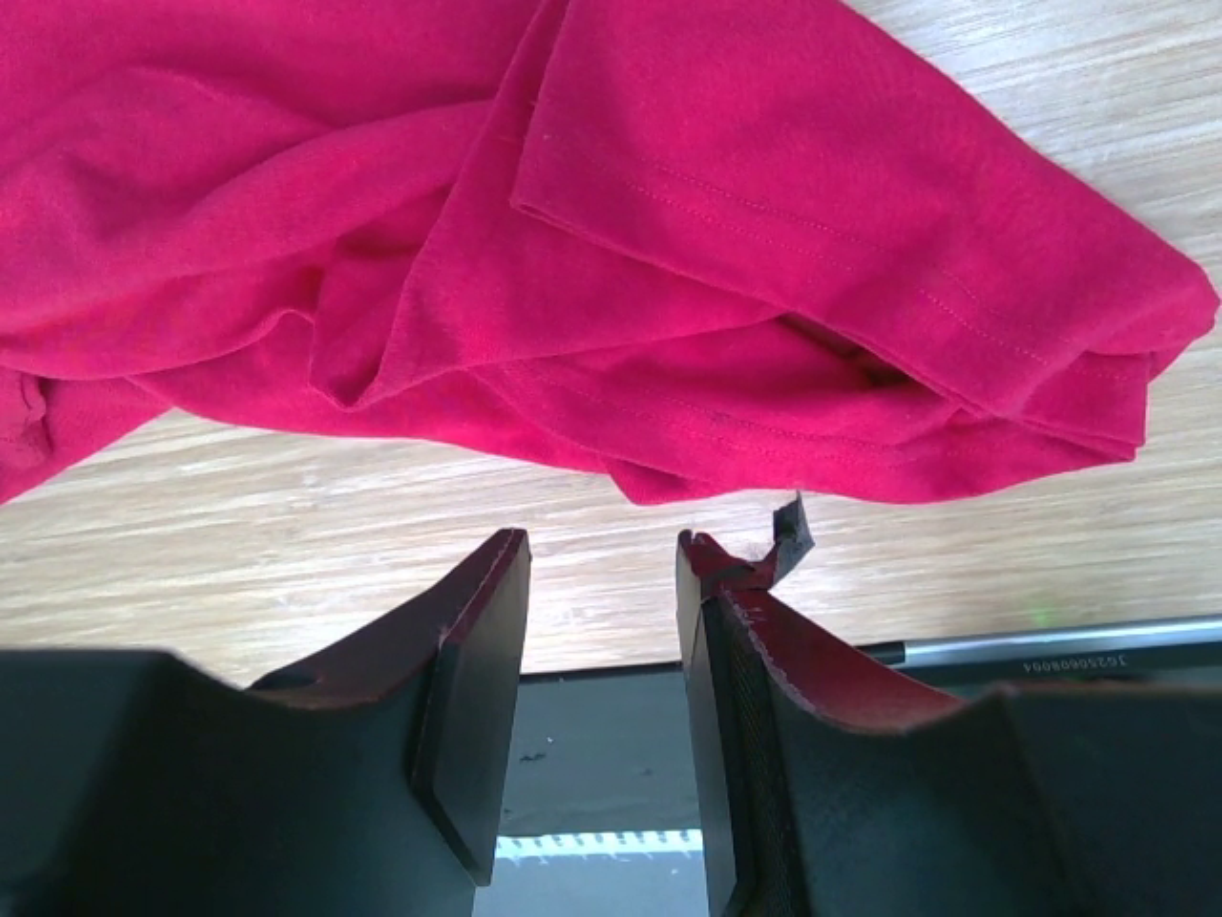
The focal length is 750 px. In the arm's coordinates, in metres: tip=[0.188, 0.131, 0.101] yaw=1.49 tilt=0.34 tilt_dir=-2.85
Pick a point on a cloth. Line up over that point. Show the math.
Cloth: at (701, 247)
Where the gripper would land: (633, 408)
Gap right in the picture ≈ 0.015 m
Gap up in the picture ≈ 0.042 m
Picture right, in the arm's axes = (cos(yaw), sin(yaw)) = (cos(1.49), sin(1.49)) = (0.081, 0.997)
Picture up, in the arm's axes = (-sin(yaw), cos(yaw)) = (-0.997, 0.081)
Move = gap right × picture right + gap up × picture up = 0.015 × (0.081, 0.997) + 0.042 × (-0.997, 0.081) = (-0.041, 0.018) m
Target = tip + move = (0.188, 0.131) + (-0.041, 0.018) = (0.147, 0.149) m
Distance to move = √((-0.041)² + 0.018²) = 0.045 m
Already lined up (within 0.02 m)? 0.045 ≥ 0.02, so no
